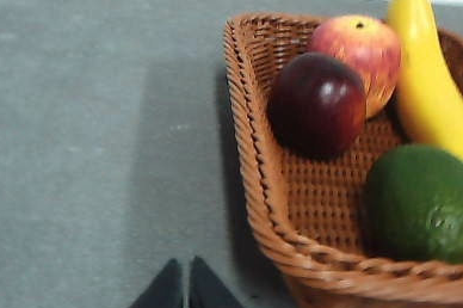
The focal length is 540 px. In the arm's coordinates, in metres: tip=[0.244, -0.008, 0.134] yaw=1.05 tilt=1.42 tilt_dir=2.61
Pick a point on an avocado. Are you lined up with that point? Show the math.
Avocado: pixel (427, 203)
Going straight down, the gripper lands: below the image
Gap right in the image: about 0.115 m
Gap up in the image: about 0.115 m
Image right, in the arm's axes = (cos(yaw), sin(yaw)) = (cos(1.05), sin(1.05)) = (0.498, 0.867)
Image up, in the arm's axes = (-sin(yaw), cos(yaw)) = (-0.867, 0.498)
Move = gap right * image right + gap up * image up = 0.115 * (0.498, 0.867) + 0.115 * (-0.867, 0.498) = (-0.042, 0.157) m
New position = tip + move = (0.244, -0.008) + (-0.042, 0.157) = (0.202, 0.149) m
Length of the move = sqrt((-0.042)^2 + 0.157^2) = 0.163 m
Lined up (within 0.02 m)? 0.163 >= 0.02, so no
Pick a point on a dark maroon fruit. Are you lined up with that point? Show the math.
Dark maroon fruit: pixel (318, 104)
Going straight down, the gripper lands: below the image
Gap right in the image: about 0.084 m
Gap up in the image: about 0.208 m
Image right, in the arm's axes = (cos(yaw), sin(yaw)) = (cos(1.05), sin(1.05)) = (0.498, 0.867)
Image up, in the arm's axes = (-sin(yaw), cos(yaw)) = (-0.867, 0.498)
Move = gap right * image right + gap up * image up = 0.084 * (0.498, 0.867) + 0.208 * (-0.867, 0.498) = (-0.139, 0.176) m
New position = tip + move = (0.244, -0.008) + (-0.139, 0.176) = (0.105, 0.168) m
Length of the move = sqrt((-0.139)^2 + 0.176^2) = 0.224 m
Lined up (within 0.02 m)? 0.224 >= 0.02, so no
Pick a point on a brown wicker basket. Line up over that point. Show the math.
Brown wicker basket: pixel (273, 203)
Going straight down, the gripper lands: below the image
Gap right in the image: about 0.041 m
Gap up in the image: about 0.096 m
Image right, in the arm's axes = (cos(yaw), sin(yaw)) = (cos(1.05), sin(1.05)) = (0.498, 0.867)
Image up, in the arm's axes = (-sin(yaw), cos(yaw)) = (-0.867, 0.498)
Move = gap right * image right + gap up * image up = 0.041 * (0.498, 0.867) + 0.096 * (-0.867, 0.498) = (-0.063, 0.083) m
New position = tip + move = (0.244, -0.008) + (-0.063, 0.083) = (0.181, 0.075) m
Length of the move = sqrt((-0.063)^2 + 0.083^2) = 0.104 m
Lined up to begin with (within 0.02 m)? 0.104 >= 0.02, so no
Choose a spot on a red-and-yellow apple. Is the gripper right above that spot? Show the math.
Red-and-yellow apple: pixel (357, 54)
Going straight down, the gripper lands: below the image
Gap right in the image: about 0.115 m
Gap up in the image: about 0.254 m
Image right, in the arm's axes = (cos(yaw), sin(yaw)) = (cos(1.05), sin(1.05)) = (0.498, 0.867)
Image up, in the arm's axes = (-sin(yaw), cos(yaw)) = (-0.867, 0.498)
Move = gap right * image right + gap up * image up = 0.115 * (0.498, 0.867) + 0.254 * (-0.867, 0.498) = (-0.163, 0.226) m
New position = tip + move = (0.244, -0.008) + (-0.163, 0.226) = (0.081, 0.218) m
Length of the move = sqrt((-0.163)^2 + 0.226^2) = 0.279 m
Lined up (within 0.02 m)? 0.279 >= 0.02, so no
